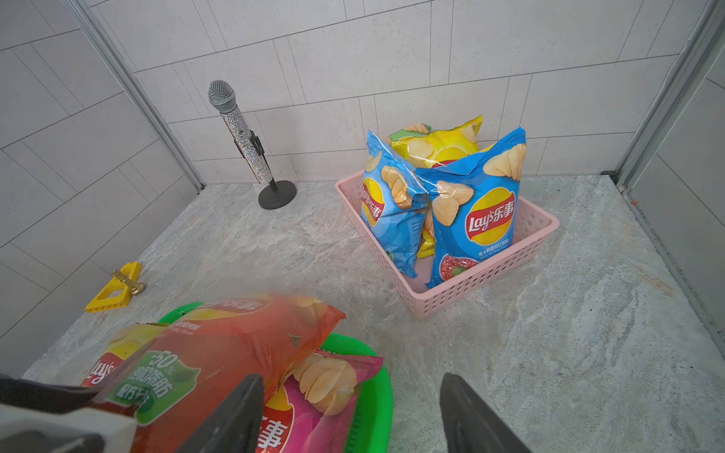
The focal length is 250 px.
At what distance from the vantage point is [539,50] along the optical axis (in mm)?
452

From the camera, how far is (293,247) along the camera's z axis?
22.89 inches

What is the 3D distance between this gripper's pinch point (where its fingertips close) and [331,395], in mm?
181

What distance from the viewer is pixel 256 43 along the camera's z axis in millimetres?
569

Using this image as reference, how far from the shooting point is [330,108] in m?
0.620

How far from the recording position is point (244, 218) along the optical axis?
70.4cm

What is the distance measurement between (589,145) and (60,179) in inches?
46.62

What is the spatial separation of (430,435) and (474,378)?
0.089 m

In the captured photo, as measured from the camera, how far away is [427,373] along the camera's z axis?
1.172 ft

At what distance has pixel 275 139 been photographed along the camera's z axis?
71.5 centimetres

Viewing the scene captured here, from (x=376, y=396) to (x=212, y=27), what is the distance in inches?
29.82

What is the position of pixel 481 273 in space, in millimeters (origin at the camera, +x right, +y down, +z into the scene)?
(196, 48, 383)

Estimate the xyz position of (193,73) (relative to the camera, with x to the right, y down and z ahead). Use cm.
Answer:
(-41.0, -40.1, 65.3)

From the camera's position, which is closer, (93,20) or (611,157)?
(611,157)

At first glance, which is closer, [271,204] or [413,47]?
[413,47]

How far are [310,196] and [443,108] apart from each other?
38.4 centimetres

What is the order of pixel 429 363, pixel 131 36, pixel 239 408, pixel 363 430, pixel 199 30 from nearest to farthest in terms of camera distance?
pixel 239 408 → pixel 363 430 → pixel 429 363 → pixel 199 30 → pixel 131 36

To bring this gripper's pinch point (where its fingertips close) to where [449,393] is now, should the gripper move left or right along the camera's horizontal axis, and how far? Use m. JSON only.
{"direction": "right", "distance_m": 0.033}

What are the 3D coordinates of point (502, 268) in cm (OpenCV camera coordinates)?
(24.5, 4.4, 41.1)

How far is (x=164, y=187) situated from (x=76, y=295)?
34.9cm

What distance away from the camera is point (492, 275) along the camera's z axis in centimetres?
41.4

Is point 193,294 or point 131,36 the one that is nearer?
point 193,294

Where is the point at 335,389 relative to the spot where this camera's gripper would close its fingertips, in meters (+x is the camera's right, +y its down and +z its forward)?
(-0.017, 0.088, 0.158)

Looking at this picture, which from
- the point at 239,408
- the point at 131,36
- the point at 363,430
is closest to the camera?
the point at 239,408

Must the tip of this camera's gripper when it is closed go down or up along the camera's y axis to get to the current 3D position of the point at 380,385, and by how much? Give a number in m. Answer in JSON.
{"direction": "down", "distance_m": 0.106}

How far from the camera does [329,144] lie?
0.683m

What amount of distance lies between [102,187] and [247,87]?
45.6 cm
